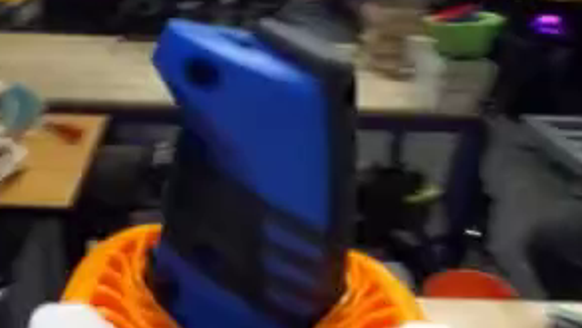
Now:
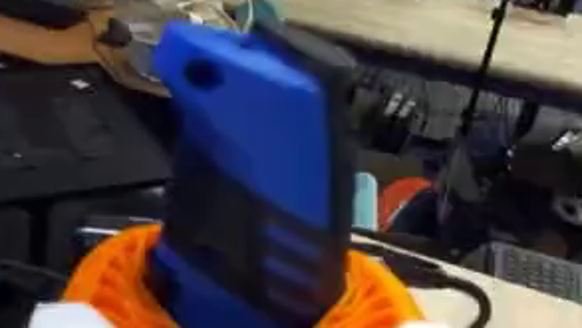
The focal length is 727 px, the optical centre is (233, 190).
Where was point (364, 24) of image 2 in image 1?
[121, 89]
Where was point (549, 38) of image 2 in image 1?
hidden
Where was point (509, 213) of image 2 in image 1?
hidden
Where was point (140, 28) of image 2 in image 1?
out of view
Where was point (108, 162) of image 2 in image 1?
out of view
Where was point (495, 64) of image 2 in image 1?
hidden
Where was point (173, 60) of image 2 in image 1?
moved
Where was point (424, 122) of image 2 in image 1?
hidden
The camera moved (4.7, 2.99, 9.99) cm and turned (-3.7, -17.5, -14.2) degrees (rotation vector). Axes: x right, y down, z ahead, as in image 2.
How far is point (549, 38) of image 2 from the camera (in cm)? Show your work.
Match in image 1: hidden, so can't triangulate
Estimated depth ≈ 217.1 cm
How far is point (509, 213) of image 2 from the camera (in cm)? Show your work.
Match in image 1: hidden, so can't triangulate
Estimated depth ≈ 253.7 cm
